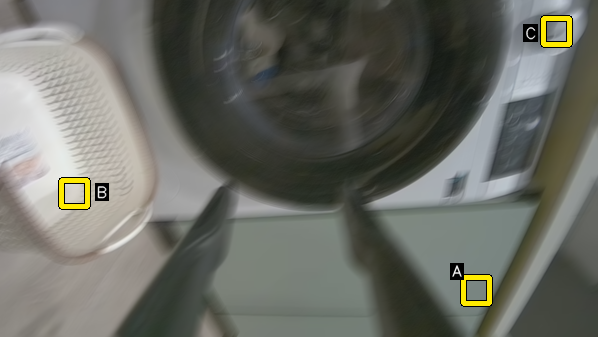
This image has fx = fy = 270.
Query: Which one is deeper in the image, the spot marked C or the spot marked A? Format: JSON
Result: {"answer": "spot marked A"}
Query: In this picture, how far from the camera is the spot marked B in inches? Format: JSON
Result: {"answer_in": 17.2}
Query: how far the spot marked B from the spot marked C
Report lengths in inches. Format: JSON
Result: {"answer_in": 29.9}
